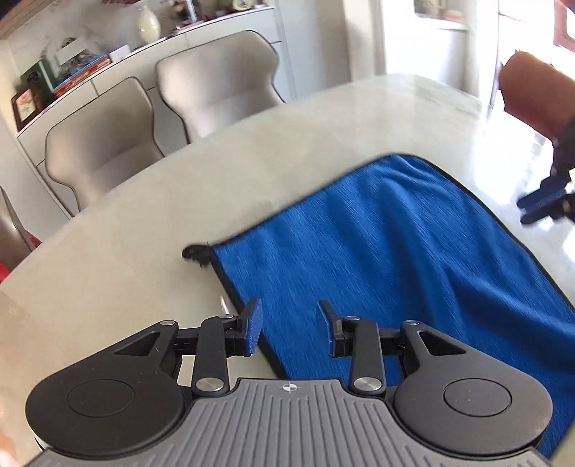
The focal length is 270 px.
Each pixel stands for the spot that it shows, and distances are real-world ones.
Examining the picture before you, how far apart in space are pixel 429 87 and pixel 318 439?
64.2 cm

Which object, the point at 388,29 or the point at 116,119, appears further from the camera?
the point at 388,29

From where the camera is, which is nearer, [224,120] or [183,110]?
[183,110]

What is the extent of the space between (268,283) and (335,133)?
25.7 centimetres

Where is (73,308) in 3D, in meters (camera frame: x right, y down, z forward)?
(-0.266, 0.082, 0.248)

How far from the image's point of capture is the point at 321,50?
1076 mm

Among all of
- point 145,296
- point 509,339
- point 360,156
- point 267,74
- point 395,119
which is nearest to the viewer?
point 509,339

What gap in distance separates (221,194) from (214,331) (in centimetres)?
25.6

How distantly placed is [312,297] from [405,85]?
20.74 inches

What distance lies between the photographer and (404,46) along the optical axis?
973 mm

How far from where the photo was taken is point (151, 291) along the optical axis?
0.809ft

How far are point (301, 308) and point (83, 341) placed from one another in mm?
244

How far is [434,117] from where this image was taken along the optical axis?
37.0 centimetres

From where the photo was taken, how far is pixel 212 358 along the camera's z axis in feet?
0.236

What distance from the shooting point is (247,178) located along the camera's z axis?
33.2 cm

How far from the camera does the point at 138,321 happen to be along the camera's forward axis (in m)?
0.226

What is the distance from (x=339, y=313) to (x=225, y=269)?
0.108 m

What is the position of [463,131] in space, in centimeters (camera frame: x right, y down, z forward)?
(28.1, -17.7, 33.7)

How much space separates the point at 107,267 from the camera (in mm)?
280

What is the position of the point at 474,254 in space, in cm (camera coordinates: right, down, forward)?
(16.6, 1.0, 19.9)

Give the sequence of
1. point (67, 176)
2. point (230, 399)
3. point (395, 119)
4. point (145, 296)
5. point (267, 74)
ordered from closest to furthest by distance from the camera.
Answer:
1. point (230, 399)
2. point (145, 296)
3. point (395, 119)
4. point (67, 176)
5. point (267, 74)

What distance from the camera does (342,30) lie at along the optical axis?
1.031 m

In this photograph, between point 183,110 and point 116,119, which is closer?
point 116,119
